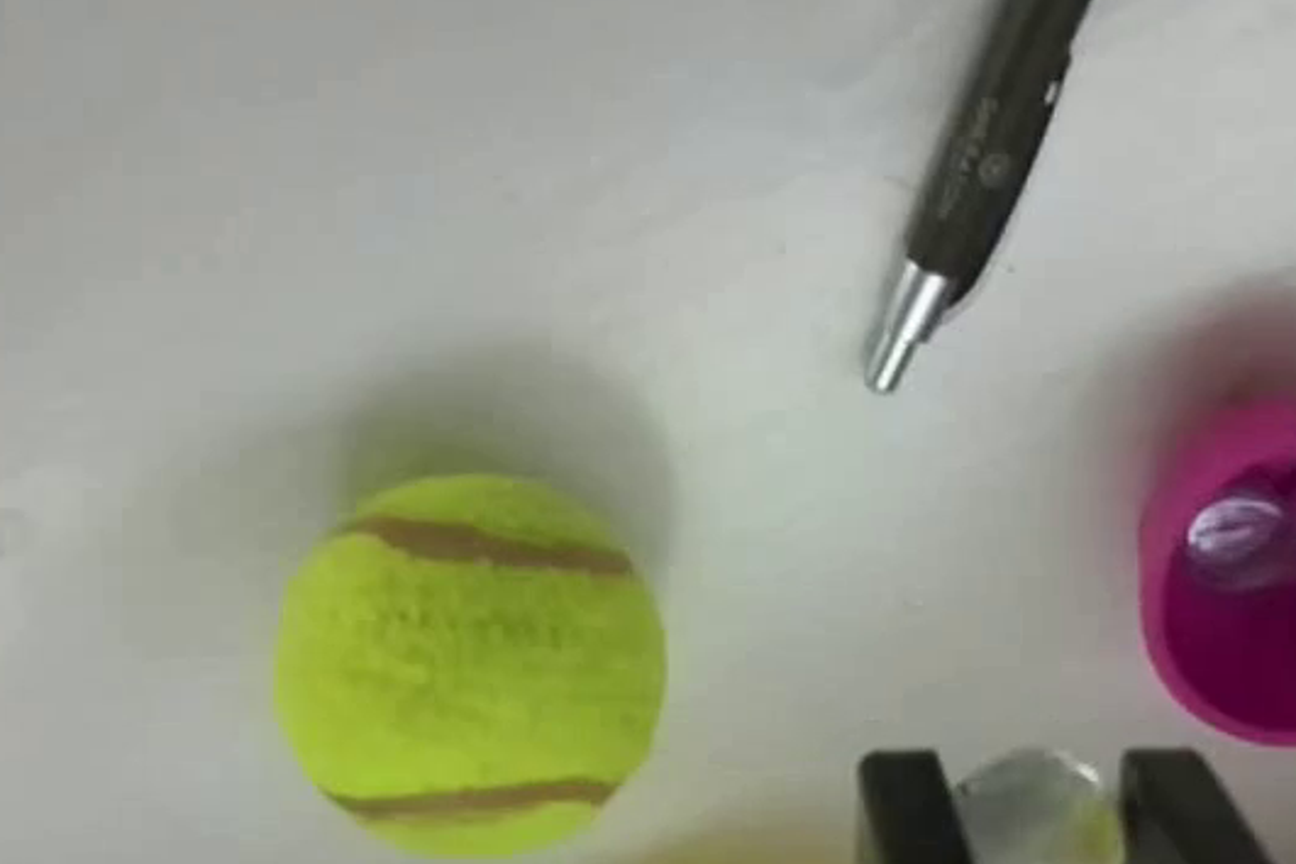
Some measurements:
> will need to grip the tennis ball at x=474, y=628, how wide is it
Report lengths in inches. Answer in JSON.
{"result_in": 2.3}
> What's the camera depth reading for the tennis ball at x=474, y=628 (inches)? Answer in JSON.
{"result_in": 10.3}
> Depth of the pen at x=1006, y=115 from the viewer (inches)? Answer in JSON.
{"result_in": 10.6}
